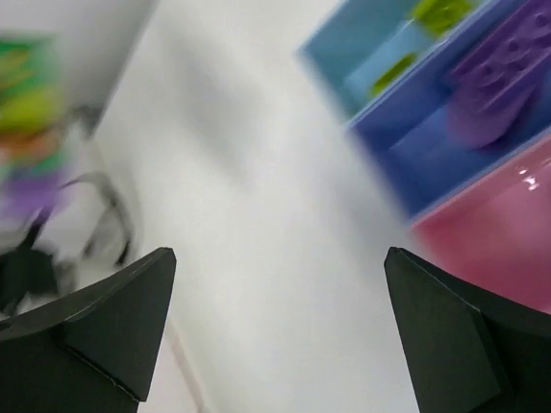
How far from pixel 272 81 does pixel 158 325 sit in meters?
0.305

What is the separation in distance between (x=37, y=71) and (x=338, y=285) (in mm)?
262

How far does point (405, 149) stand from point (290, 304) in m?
0.179

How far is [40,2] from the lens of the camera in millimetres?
546

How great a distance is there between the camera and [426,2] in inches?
10.35

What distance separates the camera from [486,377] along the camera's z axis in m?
0.076

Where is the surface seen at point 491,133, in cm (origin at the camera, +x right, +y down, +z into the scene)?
(13.1, -4.4, 22.2)

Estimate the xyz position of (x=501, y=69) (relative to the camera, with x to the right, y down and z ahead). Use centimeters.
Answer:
(13.2, -8.0, 21.5)

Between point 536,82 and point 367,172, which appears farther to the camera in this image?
point 367,172

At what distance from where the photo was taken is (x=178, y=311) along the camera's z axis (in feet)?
1.571

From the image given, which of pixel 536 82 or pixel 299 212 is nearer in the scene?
pixel 536 82

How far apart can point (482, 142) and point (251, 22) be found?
28.3 cm

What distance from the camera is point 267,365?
381mm

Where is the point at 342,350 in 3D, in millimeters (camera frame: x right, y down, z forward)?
(58, 124, 326)

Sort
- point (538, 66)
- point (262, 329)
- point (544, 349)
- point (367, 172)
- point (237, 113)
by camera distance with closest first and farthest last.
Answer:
point (544, 349), point (538, 66), point (367, 172), point (262, 329), point (237, 113)

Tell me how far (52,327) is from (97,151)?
0.619 meters

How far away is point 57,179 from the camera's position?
0.220 metres

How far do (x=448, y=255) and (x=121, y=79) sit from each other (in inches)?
21.42

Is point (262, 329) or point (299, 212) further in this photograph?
point (262, 329)

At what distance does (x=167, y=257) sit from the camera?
0.142 metres

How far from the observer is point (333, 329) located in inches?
13.10

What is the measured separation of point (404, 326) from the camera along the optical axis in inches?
5.05

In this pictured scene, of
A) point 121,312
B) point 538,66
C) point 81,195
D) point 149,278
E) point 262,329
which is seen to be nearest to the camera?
point 121,312
